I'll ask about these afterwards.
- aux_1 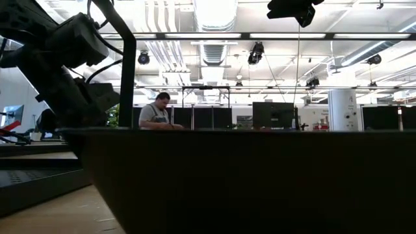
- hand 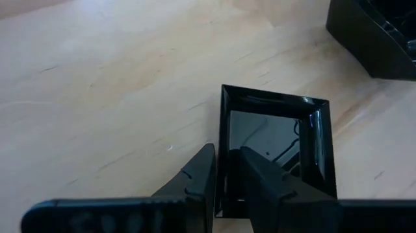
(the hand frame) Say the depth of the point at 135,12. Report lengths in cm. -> 12.1 cm
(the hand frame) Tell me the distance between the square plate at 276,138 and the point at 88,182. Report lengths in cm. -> 9.5 cm
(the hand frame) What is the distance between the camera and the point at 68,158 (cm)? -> 9.6 cm
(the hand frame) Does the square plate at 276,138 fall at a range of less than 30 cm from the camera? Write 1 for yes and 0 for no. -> 1
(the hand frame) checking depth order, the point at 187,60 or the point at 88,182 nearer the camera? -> the point at 88,182
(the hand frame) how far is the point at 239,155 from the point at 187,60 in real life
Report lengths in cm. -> 6.1 cm
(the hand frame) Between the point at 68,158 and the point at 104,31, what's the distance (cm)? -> 6.9 cm
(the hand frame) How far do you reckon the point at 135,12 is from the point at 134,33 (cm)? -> 1.4 cm
